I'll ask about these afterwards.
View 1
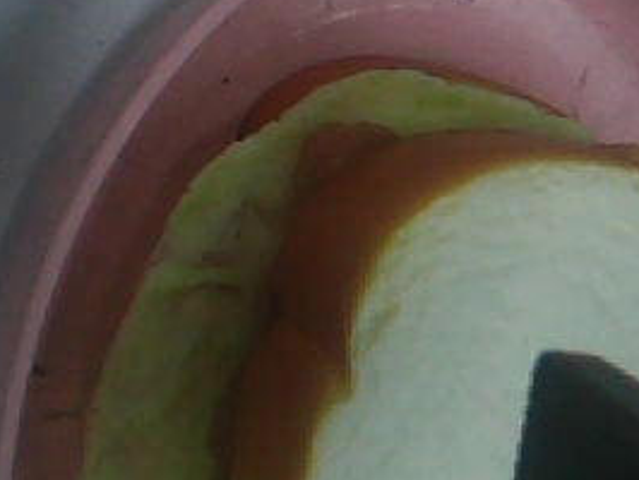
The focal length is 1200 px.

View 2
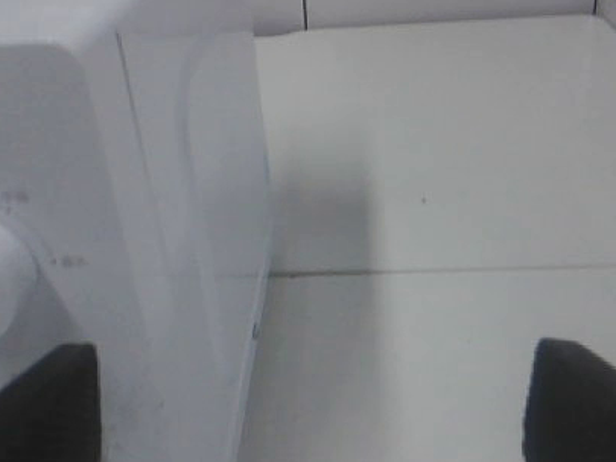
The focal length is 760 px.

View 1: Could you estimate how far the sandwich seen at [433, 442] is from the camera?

21.9 cm.

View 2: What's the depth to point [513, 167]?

Its depth is about 65.9 cm.

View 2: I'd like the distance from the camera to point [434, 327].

The depth is 48.1 cm.

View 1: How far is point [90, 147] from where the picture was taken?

Roughly 20.1 cm.

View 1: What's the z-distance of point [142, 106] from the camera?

Maybe 19.1 cm.

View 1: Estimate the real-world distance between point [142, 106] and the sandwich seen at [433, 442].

approx 7.9 cm

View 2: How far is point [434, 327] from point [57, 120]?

Somewhere around 32.6 cm.

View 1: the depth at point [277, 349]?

20.8 cm.

